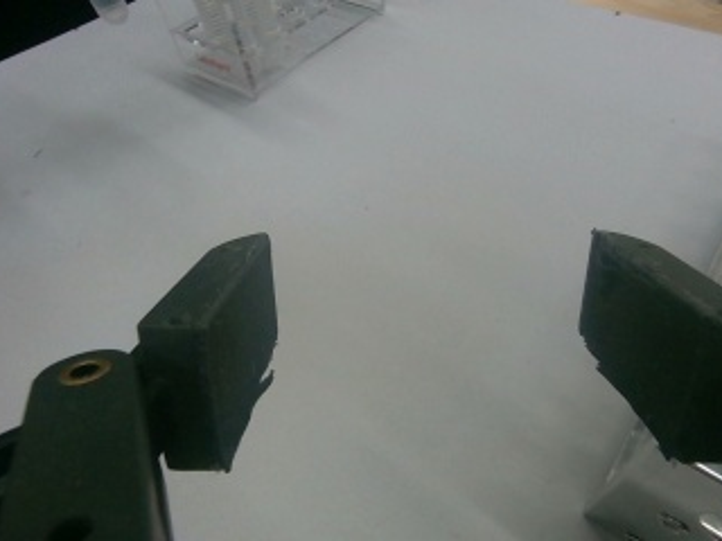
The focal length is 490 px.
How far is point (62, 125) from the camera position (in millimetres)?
359

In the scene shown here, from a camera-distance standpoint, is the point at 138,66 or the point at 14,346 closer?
the point at 14,346

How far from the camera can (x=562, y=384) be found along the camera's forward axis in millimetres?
196

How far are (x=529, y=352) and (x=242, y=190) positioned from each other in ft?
0.61

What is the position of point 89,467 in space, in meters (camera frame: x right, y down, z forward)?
(-0.029, 0.021, 0.054)

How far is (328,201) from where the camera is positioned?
0.28 m

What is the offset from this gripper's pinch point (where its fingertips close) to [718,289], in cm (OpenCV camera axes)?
(4.0, -0.3, -3.8)

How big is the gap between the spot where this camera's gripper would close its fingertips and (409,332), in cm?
11.1

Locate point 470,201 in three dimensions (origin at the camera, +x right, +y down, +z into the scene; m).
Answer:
(0.060, -0.038, 0.266)

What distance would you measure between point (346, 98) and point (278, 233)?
12.8 centimetres

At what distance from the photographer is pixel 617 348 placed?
0.289 ft

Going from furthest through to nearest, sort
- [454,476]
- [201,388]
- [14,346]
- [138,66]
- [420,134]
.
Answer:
[138,66], [420,134], [14,346], [454,476], [201,388]

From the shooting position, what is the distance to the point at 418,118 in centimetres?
31.8

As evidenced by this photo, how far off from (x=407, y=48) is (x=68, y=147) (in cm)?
24.9

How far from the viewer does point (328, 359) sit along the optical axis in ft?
0.71

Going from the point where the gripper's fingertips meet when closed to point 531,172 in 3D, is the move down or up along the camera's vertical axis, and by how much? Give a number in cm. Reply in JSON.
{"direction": "up", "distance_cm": 6.3}

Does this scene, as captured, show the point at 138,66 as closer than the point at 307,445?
No

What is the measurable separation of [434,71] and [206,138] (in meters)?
0.17

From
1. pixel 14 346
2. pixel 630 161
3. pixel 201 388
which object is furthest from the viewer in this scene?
pixel 630 161

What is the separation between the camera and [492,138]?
0.973 feet

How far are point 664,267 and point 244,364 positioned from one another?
74 mm

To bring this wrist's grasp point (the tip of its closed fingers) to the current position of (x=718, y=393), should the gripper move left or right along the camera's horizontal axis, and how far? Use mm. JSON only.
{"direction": "right", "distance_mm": 36}

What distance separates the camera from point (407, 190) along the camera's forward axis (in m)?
0.28

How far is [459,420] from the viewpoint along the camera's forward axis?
193 millimetres

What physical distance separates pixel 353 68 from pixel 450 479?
0.29 meters

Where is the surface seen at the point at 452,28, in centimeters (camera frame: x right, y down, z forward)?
(7.3, -19.4, 38.6)

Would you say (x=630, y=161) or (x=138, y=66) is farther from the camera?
(x=138, y=66)
